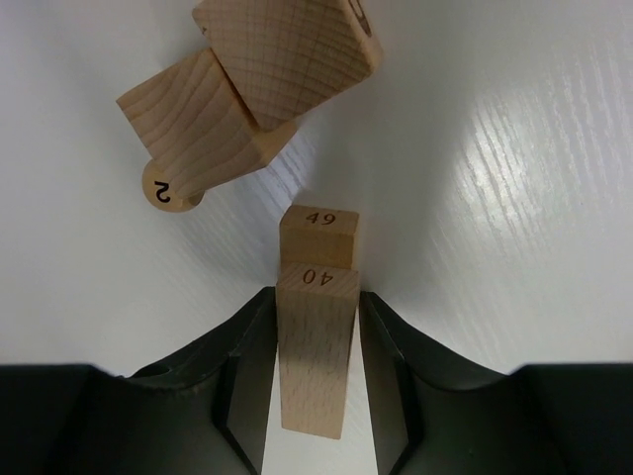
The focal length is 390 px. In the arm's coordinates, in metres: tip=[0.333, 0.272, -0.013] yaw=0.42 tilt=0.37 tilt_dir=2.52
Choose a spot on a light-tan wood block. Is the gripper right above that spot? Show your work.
Light-tan wood block: at (317, 296)
Spot straight below the gripper: (316, 298)
Error right in the picture ~ 0.005 m
Error up in the picture ~ 0.019 m
Picture right, in the arm's axes = (cos(yaw), sin(yaw)) = (cos(0.42), sin(0.42)) = (0.913, 0.408)
Picture up, in the arm's axes = (-sin(yaw), cos(yaw)) = (-0.408, 0.913)
Move = error right * picture right + error up * picture up = 0.005 * (0.913, 0.408) + 0.019 * (-0.408, 0.913) = (-0.003, 0.019) m
Goal = tip + move = (0.333, 0.272) + (-0.003, 0.019) = (0.330, 0.291) m
Length of the move = sqrt((-0.003)**2 + 0.019**2) = 0.019 m
Lined up (within 0.02 m)? 0.019 < 0.02, so yes
